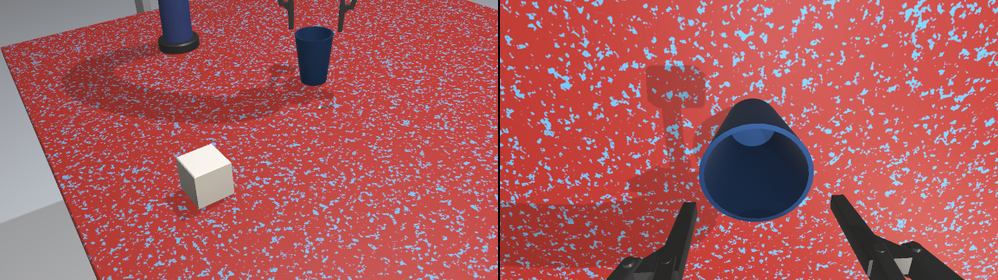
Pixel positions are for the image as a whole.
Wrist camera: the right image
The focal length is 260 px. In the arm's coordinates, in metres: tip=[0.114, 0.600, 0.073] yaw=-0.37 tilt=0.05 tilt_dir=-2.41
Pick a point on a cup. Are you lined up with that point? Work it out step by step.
Cup: at (755, 165)
Spot straight below the gripper: (756, 136)
Offset right in the image ≈ -0.003 m
Offset up in the image ≈ -0.013 m
Image right, in the arm's axes = (cos(yaw), sin(yaw)) = (cos(-0.37), sin(-0.37)) = (0.932, -0.362)
Image up, in the arm's axes = (-sin(yaw), cos(yaw)) = (0.362, 0.932)
Move = offset right × image right + offset up × image up = -0.003 × (0.932, -0.362) + (-0.013) × (0.362, 0.932) = (-0.008, -0.011) m
Target = tip + move = (0.114, 0.600) + (-0.008, -0.011) = (0.106, 0.589) m
Length of the move = √((-0.008)² + (-0.011)²) = 0.014 m
Lined up (within 0.02 m)? 0.014 < 0.02, so yes
